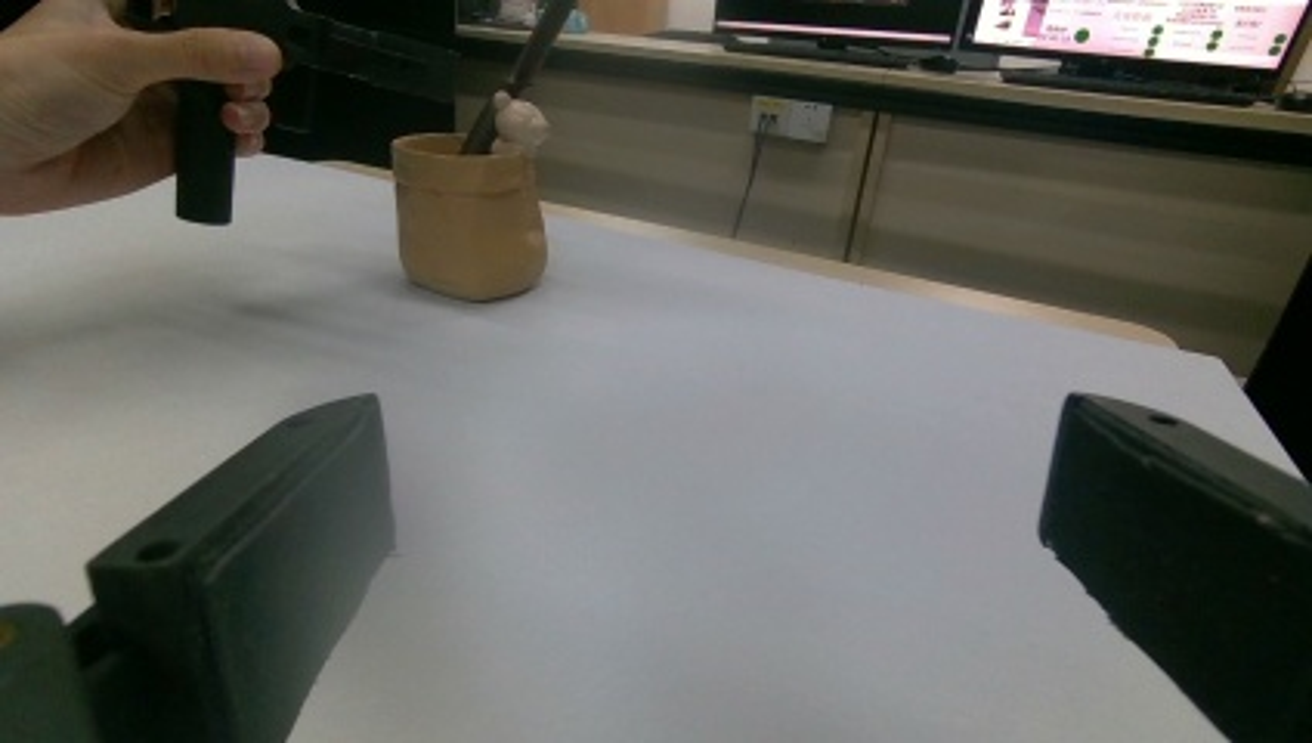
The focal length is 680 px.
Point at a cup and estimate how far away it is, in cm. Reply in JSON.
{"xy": [471, 230], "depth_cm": 35.2}
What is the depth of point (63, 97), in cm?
25.2
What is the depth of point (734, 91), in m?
1.468
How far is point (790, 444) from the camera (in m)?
0.270
